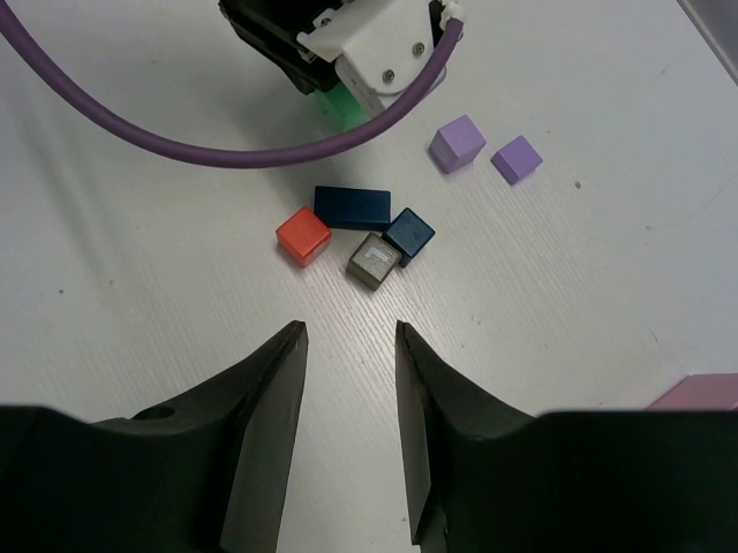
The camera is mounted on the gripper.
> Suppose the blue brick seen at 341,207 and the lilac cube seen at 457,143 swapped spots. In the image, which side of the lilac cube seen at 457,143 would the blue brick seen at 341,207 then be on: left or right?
Right.
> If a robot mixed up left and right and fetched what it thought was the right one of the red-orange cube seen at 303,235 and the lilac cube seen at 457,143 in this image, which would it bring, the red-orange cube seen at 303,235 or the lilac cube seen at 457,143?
The red-orange cube.
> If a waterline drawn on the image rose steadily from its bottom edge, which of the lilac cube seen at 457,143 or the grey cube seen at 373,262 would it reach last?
The lilac cube.
